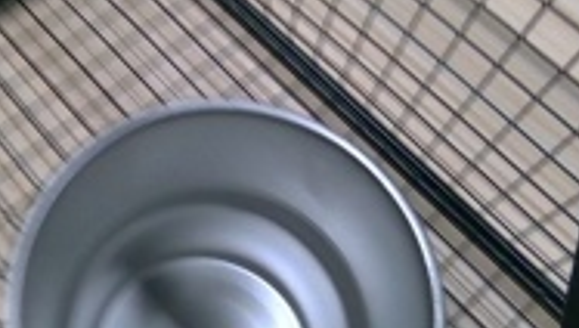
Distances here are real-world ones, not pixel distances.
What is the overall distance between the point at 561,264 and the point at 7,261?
0.178m

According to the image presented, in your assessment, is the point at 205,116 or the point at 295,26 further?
the point at 295,26

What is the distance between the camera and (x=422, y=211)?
23.6 cm

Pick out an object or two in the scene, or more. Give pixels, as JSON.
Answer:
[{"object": "shiny round metal cup", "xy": [224, 307]}]

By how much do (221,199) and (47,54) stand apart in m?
0.114

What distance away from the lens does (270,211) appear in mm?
165

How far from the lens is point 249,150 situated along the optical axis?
5.98 inches

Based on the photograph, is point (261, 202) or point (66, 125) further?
point (66, 125)

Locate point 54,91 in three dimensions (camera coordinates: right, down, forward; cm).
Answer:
(-8.5, -2.6, 23.2)

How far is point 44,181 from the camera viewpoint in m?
0.218

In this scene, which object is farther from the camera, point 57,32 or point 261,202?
point 57,32

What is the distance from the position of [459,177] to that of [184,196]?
0.373 ft

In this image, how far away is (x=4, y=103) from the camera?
0.744 ft

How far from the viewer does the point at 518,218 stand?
24.0 centimetres

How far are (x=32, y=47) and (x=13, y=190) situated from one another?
57mm

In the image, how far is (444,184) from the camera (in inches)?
9.40

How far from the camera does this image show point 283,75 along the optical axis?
0.820 feet

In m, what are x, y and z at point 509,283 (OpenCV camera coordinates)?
(0.069, 0.038, 0.230)
